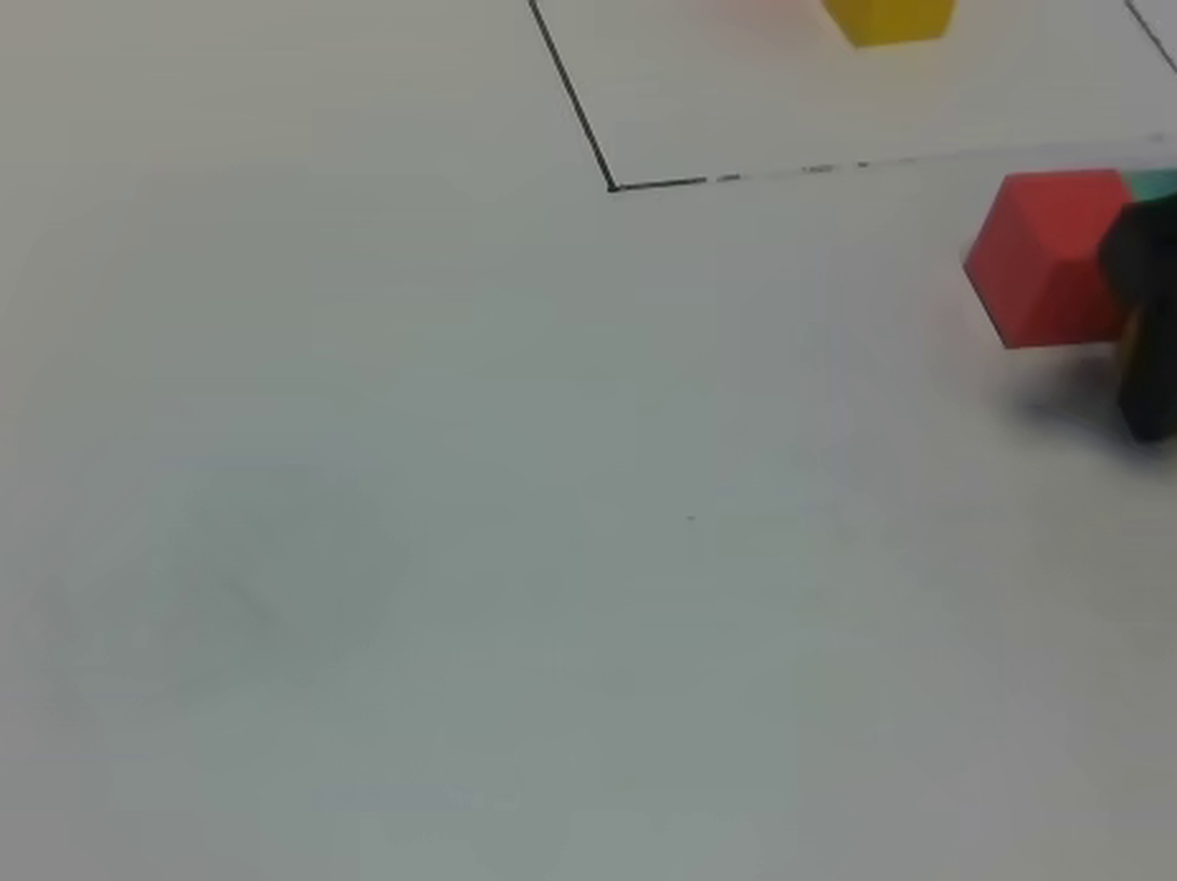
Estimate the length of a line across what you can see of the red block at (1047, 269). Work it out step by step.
Real size ≈ 5.0 cm
Opposite edges: (1047, 175), (1047, 343)
Size in pixels = 343 - 175 = 168 px
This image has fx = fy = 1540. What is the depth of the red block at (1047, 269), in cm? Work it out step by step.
Distance = focal length × real size / size in pixels = 1540 × 5.0 / 168 = 45.8 cm
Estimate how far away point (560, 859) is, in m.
0.369
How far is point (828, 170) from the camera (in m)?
0.522
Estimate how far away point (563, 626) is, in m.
0.408
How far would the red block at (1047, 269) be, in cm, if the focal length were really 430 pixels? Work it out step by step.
Distance = focal length × real size / size in pixels = 430 × 5.0 / 168 = 12.8 cm
